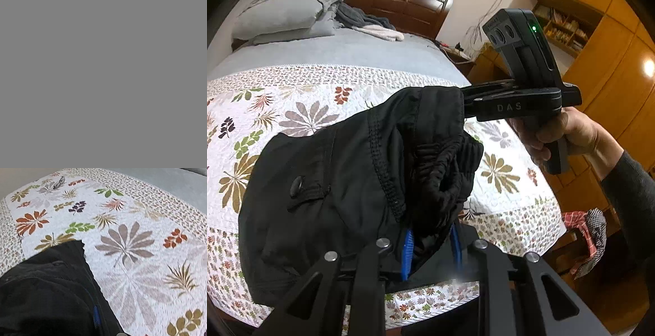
| which nearer the spot at pixel column 126, row 239 or the bed seen at column 185, row 190 | spot at pixel column 126, row 239 |
| real distance the spot at pixel column 126, row 239 to the bed seen at column 185, row 190 (centimeters) | 47.9 |
| the spot at pixel column 55, row 333 → the spot at pixel column 94, row 207 length (centimeters) | 54.2 |
| camera range to the spot at pixel column 94, row 207 (centimeters) | 56.3 |
